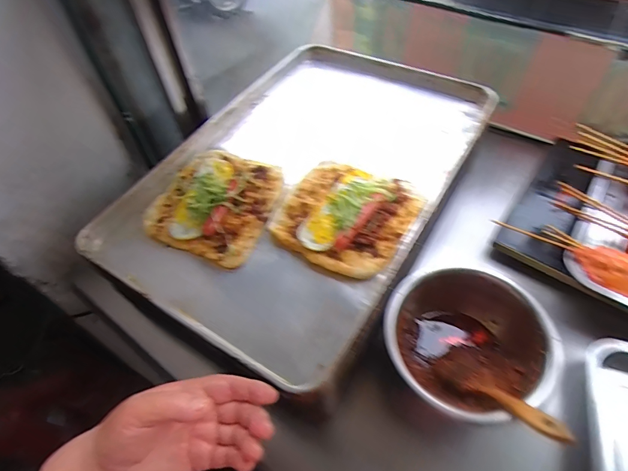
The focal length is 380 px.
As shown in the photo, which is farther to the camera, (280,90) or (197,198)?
(280,90)

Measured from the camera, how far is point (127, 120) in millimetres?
640

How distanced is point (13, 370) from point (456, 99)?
1.078 metres

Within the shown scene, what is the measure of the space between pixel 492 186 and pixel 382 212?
0.314 metres

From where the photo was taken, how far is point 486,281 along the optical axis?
489mm

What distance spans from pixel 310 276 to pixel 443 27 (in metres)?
0.617

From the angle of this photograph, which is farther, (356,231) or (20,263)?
(20,263)

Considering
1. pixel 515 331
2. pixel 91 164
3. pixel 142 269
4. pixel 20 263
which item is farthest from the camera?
pixel 91 164

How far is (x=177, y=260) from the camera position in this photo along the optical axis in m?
0.517

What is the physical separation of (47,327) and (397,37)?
101.9 centimetres

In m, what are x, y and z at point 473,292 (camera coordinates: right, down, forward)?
(0.209, 0.074, 0.498)

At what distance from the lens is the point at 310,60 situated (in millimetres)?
790

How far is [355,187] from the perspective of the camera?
549mm

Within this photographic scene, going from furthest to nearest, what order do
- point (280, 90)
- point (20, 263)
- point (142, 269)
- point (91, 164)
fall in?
point (280, 90), point (91, 164), point (20, 263), point (142, 269)

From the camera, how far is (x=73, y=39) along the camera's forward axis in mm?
523

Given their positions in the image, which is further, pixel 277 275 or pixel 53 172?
pixel 53 172

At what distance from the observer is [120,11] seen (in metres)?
0.546

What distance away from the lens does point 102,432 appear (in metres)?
0.289

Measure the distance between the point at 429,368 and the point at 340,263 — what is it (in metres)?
0.190

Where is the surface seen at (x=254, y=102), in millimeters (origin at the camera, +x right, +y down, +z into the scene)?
(-114, -253, 725)

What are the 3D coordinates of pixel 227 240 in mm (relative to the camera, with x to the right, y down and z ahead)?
(-118, 7, 517)

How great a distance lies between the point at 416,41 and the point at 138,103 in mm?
593

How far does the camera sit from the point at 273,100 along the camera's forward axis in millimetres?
741
